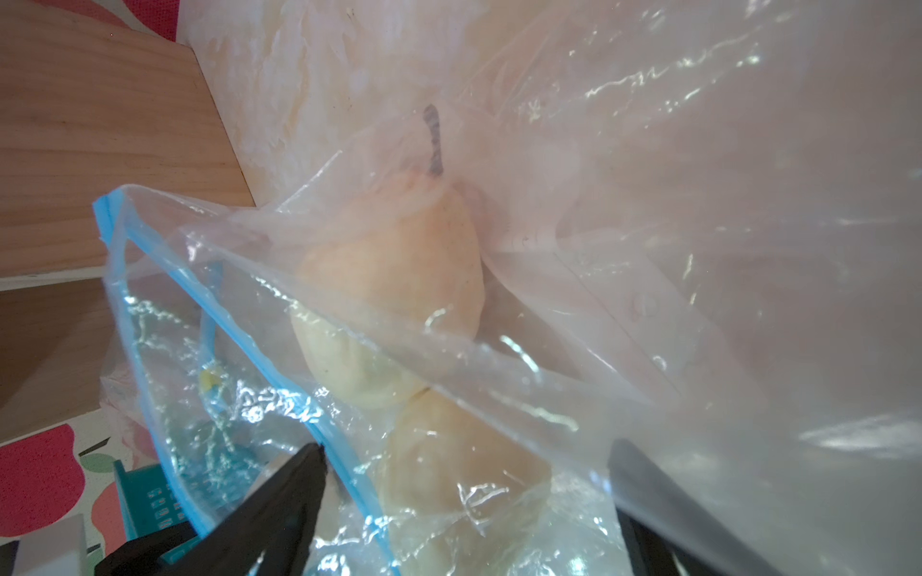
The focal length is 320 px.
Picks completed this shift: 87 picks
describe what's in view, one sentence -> A clear plastic bag with pale yellowish, pear-like fruit showing through it lies on a light surface, with wooden pieces and a teal plastic item off to the left and dark gripper tips at the bottom.
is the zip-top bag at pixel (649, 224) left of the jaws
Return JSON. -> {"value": false}
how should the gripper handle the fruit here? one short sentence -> Grip it gently around the body, not by the stem, so it doesn't bruise.
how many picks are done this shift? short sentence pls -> 87 picks have been completed this shift.
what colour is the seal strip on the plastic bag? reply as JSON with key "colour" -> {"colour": "blue"}
